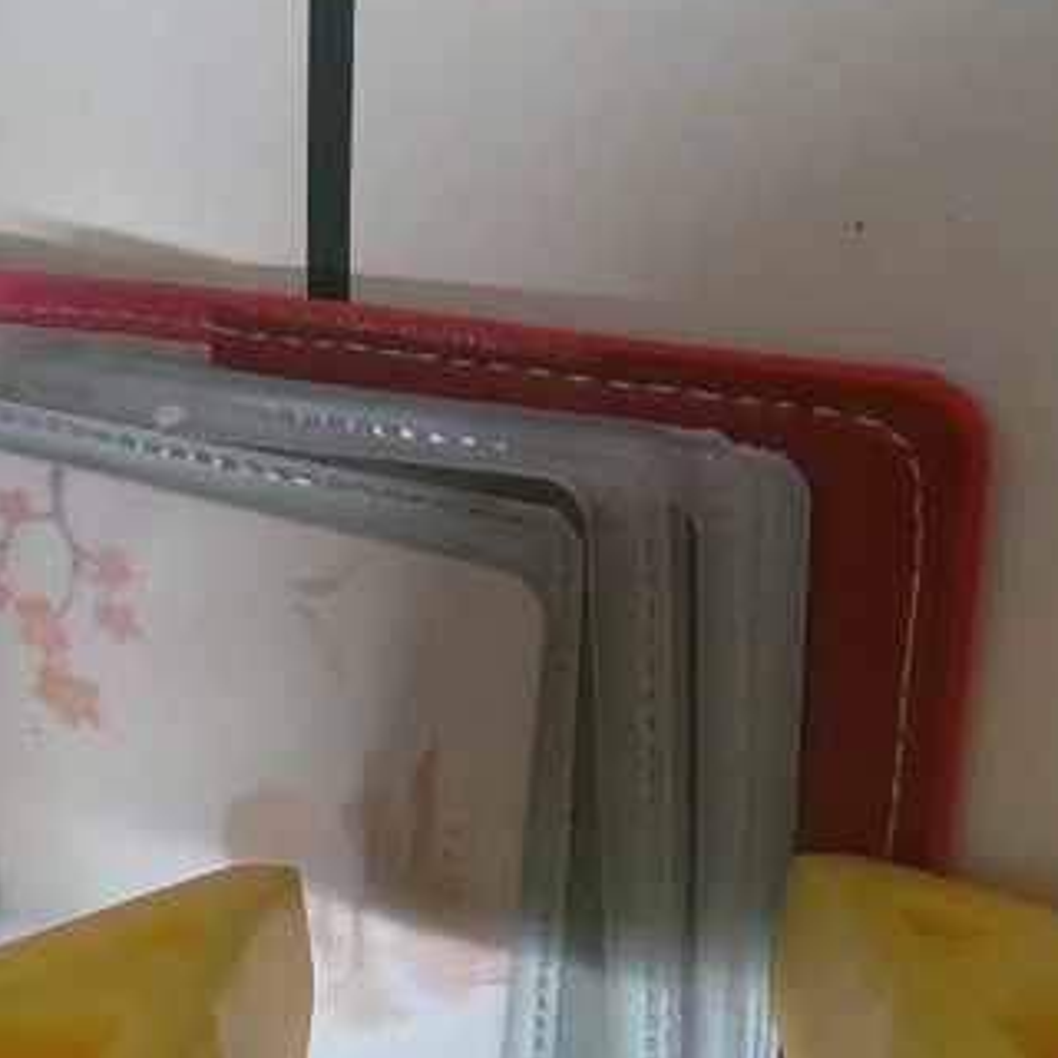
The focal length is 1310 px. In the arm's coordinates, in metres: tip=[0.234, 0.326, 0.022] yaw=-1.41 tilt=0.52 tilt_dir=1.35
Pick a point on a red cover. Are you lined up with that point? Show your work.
Red cover: pixel (887, 441)
Where the gripper would land: (550, 929)
Offset right in the image ≈ 0.020 m
Offset up in the image ≈ 0.036 m
Image right, in the arm's axes = (cos(yaw), sin(yaw)) = (cos(-1.41), sin(-1.41)) = (0.160, -0.987)
Image up, in the arm's axes = (-sin(yaw), cos(yaw)) = (0.987, 0.160)
Move = offset right × image right + offset up × image up = 0.020 × (0.160, -0.987) + 0.036 × (0.987, 0.160) = (0.039, -0.014) m
Goal = tip + move = (0.234, 0.326) + (0.039, -0.014) = (0.273, 0.312) m
Distance to move = √(0.039² + (-0.014)²) = 0.041 m
Lined up (within 0.02 m)? 0.041 ≥ 0.02, so no
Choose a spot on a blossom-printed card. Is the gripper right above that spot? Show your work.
Blossom-printed card: pixel (166, 682)
Where the gripper would land: (550, 929)
Offset right in the image ≈ -0.031 m
Offset up in the image ≈ 0.014 m
Image right, in the arm's axes = (cos(yaw), sin(yaw)) = (cos(-1.41), sin(-1.41)) = (0.160, -0.987)
Image up, in the arm's axes = (-sin(yaw), cos(yaw)) = (0.987, 0.160)
Move = offset right × image right + offset up × image up = -0.031 × (0.160, -0.987) + 0.014 × (0.987, 0.160) = (0.009, 0.033) m
Goal = tip + move = (0.234, 0.326) + (0.009, 0.033) = (0.243, 0.359) m
Distance to move = √(0.009² + 0.033²) = 0.034 m
Lined up (within 0.02 m)? 0.034 ≥ 0.02, so no
